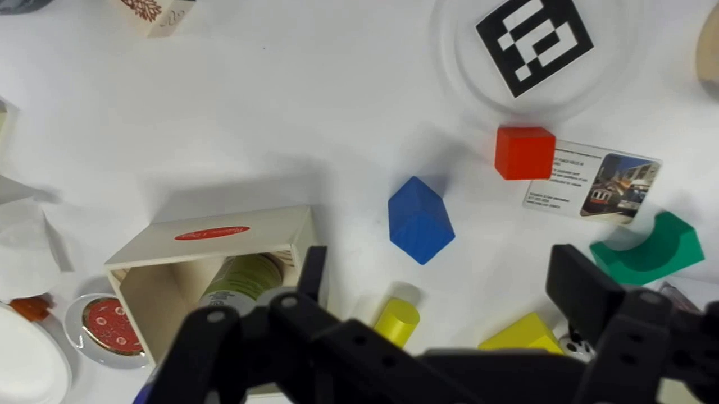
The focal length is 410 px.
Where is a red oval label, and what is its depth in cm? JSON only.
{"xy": [212, 233], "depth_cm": 29.7}
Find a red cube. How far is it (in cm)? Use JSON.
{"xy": [524, 152], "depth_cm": 26.3}
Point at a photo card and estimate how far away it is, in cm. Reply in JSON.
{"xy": [595, 182], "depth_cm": 29.9}
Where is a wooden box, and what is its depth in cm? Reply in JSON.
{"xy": [281, 238], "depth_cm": 27.5}
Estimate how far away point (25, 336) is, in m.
0.385
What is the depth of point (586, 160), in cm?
29.3
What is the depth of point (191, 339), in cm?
9.8
